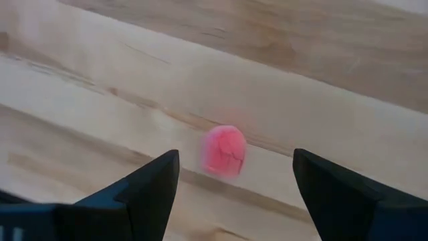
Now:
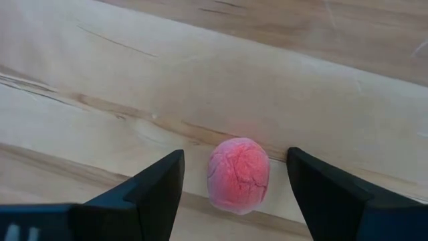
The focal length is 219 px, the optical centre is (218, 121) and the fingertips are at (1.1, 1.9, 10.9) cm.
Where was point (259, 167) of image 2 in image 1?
[238, 146]
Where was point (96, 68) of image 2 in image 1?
[127, 71]
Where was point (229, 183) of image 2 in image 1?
[214, 155]
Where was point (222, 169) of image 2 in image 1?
[210, 146]
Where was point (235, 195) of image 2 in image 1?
[217, 164]
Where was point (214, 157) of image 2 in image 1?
[205, 138]
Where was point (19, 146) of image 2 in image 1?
[63, 126]
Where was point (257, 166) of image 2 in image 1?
[237, 145]
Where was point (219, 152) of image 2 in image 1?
[209, 135]
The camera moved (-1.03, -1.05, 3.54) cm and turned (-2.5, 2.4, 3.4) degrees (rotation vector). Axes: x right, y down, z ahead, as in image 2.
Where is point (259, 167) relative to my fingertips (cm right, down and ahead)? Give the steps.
Match in image 1: (238, 146)
Lens distortion: small
Corrected for the turn = (238, 146) rotated by (2.5, -2.4, -3.4) degrees = (230, 135)
Shift in y = 135 - 167 = -32 px
Pixels from centre = 135 - 121 = 14 px
Depth = (focal length · move down - pixels from centre · move ahead) / shift = (219 · (-1.05) - 14 · 3.54) / (-32) = (-229.95 - 49.56) / (-32) = -279.51 / (-32) = 8.7 cm
Right of the camera = (x - centre x) · depth / focal length = (259 - 218) · 8.7 / 219 = 1.6 cm
Down from the camera = (y - centre y) · depth / focal length = (167 - 121) · 8.7 / 219 = 1.8 cm
From the fingertips = (right, down, depth) - fingertips = (1.6, 1.8, 8.7) - (1.1, 1.9, 10.9) = (0.5, -0.1, -2.2) cm
Would the fingertips close on that exact spot? yes
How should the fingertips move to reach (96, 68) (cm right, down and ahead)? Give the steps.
Match in image 1: (127, 71)
Lens distortion: small
Corrected for the turn = (127, 71) rotated by (2.5, -2.4, -3.4) degrees = (112, 66)
Shift in x = 112 - 96 = 16 px
Pixels from centre = 112 - 218 = -106 px
Depth = (focal length · move right - pixels from centre · move ahead) / shift = (219 · (-1.03) - (-106) · 3.54) / 16 = (-225.57 - (-375.24)) / 16 = 149.67 / 16 = 9.4 cm
Right of the camera = (x - centre x) · depth / focal length = (96 - 218) · 9.4 / 219 = -5.2 cm
Down from the camera = (y - centre y) · depth / focal length = (68 - 121) · 9.4 / 219 = -2.3 cm
From the fingertips = (right, down, depth) - fingertips = (-5.2, -2.3, 9.4) - (1.1, 1.9, 10.9) = (-6.3, -4.2, -1.5) cm
Would the fingertips close on that exact spot? no
